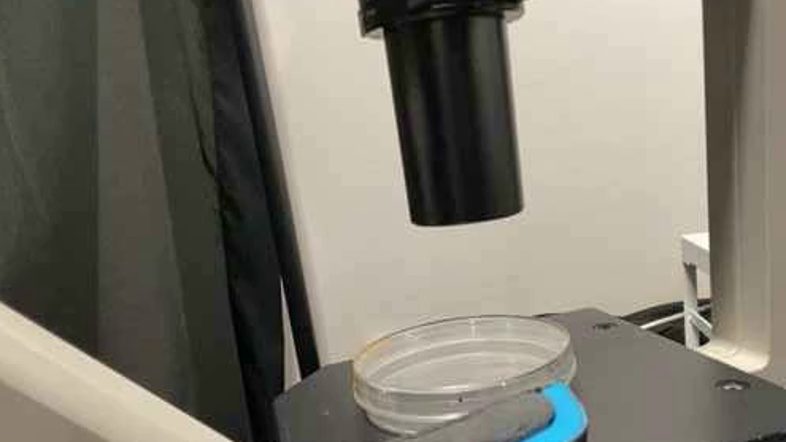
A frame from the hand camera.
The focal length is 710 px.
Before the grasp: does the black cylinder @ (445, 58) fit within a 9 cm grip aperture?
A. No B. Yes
B.
